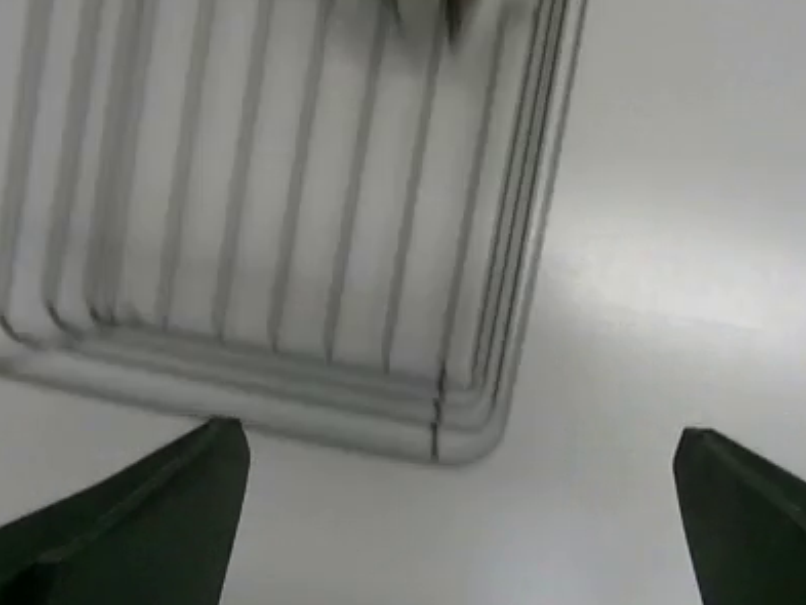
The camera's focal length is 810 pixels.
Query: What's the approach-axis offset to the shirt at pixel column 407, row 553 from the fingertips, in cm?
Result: I'd need a view that shows the shirt, and this one doesn't.
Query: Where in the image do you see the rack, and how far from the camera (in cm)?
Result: column 238, row 173, 42.2 cm
